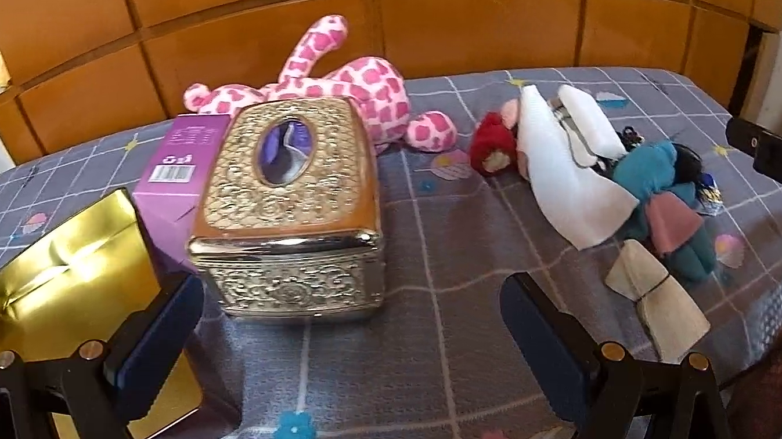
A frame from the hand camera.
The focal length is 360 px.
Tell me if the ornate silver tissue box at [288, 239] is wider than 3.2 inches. yep
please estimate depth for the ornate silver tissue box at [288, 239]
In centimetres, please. 19.3 centimetres or so.
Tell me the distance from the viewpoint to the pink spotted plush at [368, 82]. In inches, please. Roughly 13.2 inches from the viewpoint.
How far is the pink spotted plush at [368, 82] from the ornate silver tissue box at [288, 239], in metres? Around 0.194 metres, point to point.
